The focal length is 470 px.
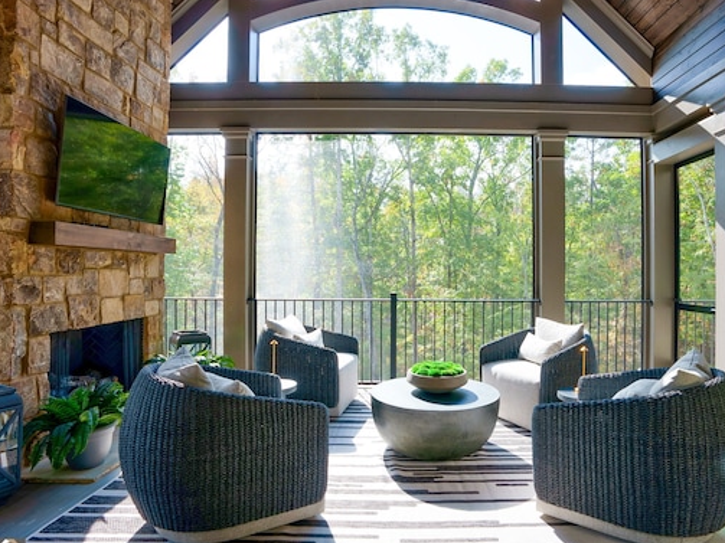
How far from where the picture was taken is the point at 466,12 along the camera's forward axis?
4.77 metres

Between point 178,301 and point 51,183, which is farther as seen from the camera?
point 178,301

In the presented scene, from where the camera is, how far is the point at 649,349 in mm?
4590

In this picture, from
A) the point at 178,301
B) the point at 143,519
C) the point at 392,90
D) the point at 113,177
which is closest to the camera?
the point at 143,519

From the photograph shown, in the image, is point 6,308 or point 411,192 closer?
point 6,308

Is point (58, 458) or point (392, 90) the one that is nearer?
point (58, 458)

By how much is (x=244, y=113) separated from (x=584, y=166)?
3.59 m

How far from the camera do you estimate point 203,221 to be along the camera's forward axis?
5582mm

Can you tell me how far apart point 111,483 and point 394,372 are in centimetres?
263

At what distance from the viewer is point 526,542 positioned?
6.26ft

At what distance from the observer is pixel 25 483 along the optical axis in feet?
8.33

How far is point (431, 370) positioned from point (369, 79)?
3242 mm

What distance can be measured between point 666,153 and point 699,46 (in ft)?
3.01

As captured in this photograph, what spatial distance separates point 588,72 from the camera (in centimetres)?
466

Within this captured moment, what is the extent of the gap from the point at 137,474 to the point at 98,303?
5.23ft

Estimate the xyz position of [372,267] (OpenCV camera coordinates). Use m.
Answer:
(0.14, -0.06, 6.06)

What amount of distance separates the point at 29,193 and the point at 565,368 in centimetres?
336

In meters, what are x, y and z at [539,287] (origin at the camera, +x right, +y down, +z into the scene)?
(1.77, 0.16, 4.61)

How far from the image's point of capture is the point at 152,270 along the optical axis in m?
3.78

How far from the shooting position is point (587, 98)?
14.9 feet

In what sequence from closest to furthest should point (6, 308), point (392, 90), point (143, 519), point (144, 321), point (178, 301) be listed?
1. point (143, 519)
2. point (6, 308)
3. point (144, 321)
4. point (392, 90)
5. point (178, 301)

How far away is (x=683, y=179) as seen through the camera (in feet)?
14.2

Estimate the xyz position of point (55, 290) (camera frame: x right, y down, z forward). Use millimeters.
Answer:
(-1711, 103, 2786)
